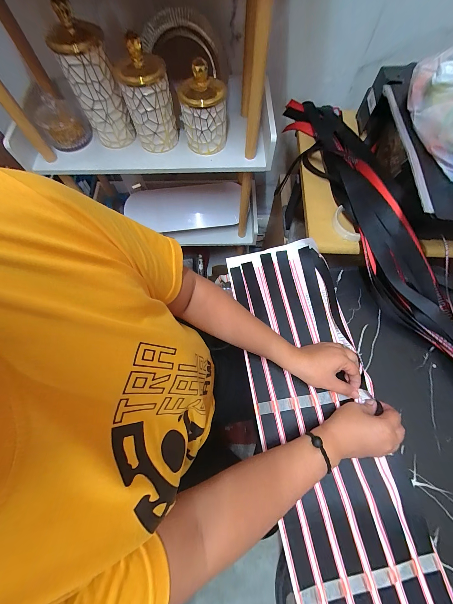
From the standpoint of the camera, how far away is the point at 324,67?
25.07 inches

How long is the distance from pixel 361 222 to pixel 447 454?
0.423 meters

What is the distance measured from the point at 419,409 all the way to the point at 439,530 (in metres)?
0.163

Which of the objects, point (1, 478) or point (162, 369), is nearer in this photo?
point (1, 478)

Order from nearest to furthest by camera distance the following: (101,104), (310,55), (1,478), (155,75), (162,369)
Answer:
(1,478)
(162,369)
(155,75)
(101,104)
(310,55)

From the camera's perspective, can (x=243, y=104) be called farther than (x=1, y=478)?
Yes

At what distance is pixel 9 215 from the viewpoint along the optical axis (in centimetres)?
15.0

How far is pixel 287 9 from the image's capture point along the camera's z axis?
51.3 centimetres

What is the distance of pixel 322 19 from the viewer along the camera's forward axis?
55.4cm

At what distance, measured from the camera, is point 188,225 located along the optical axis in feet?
2.681

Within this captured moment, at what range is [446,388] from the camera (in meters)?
0.410

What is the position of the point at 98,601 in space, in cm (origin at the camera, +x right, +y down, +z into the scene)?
(-10.2, 23.9, 18.3)

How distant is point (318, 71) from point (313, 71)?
1.8cm

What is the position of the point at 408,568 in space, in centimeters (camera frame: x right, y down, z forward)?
(25.3, 37.0, 32.0)

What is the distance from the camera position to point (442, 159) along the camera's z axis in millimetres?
376

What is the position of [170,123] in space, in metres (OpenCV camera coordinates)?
(-0.137, -0.431, 0.558)

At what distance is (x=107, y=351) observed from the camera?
0.637ft

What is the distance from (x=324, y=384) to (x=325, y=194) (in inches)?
16.04

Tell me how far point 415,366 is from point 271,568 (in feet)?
3.082

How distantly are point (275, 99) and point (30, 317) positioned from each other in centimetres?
88.2

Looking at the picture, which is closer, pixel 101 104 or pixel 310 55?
pixel 101 104

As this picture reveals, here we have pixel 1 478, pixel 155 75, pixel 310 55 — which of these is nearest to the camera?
pixel 1 478

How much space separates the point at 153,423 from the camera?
0.245m
